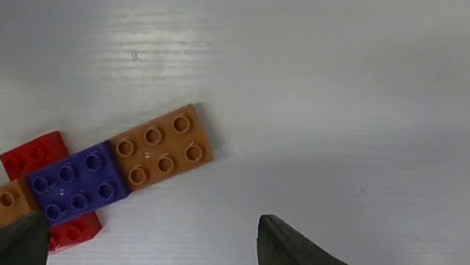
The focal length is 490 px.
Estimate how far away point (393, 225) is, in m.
0.258
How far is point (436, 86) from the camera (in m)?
0.241
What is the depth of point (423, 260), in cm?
25.9
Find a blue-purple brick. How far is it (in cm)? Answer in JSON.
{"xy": [85, 181], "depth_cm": 25.5}
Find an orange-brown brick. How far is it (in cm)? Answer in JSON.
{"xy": [167, 146], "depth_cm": 25.3}
